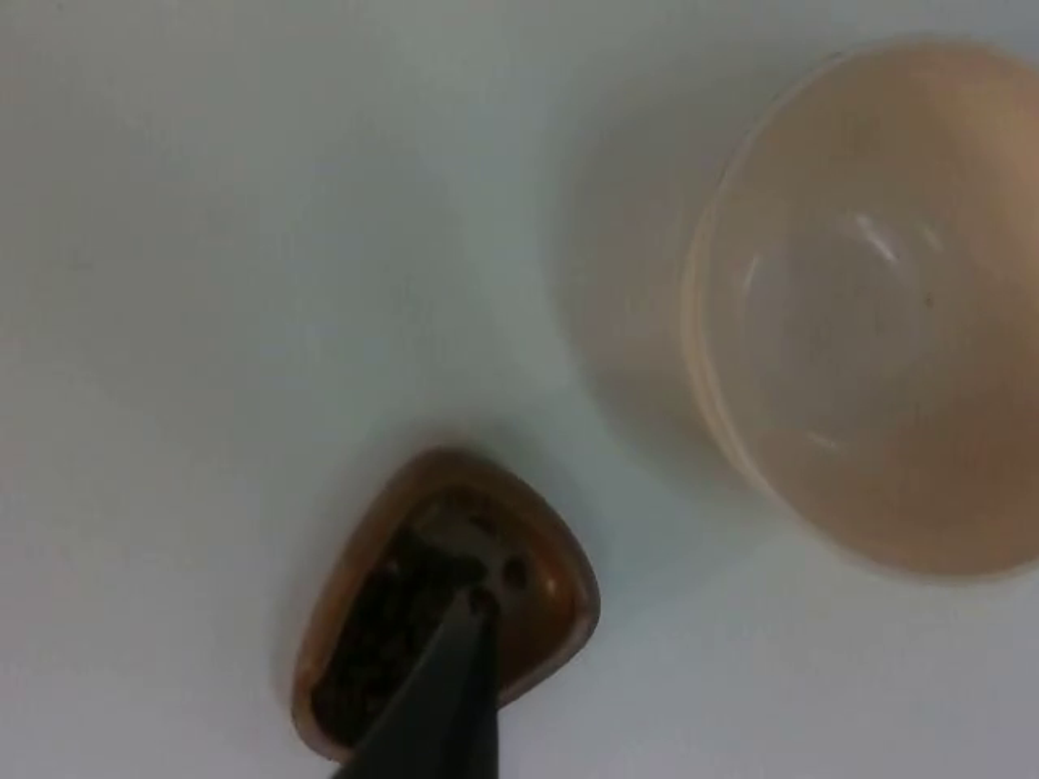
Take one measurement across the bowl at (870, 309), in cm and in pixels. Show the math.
Real span ≈ 13.7 cm
Opposite edges: (860, 52), (860, 555)
Span in the image = 555 - 52 = 503 px
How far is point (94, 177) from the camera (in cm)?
28.8
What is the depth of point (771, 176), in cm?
32.3
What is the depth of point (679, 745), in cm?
31.6
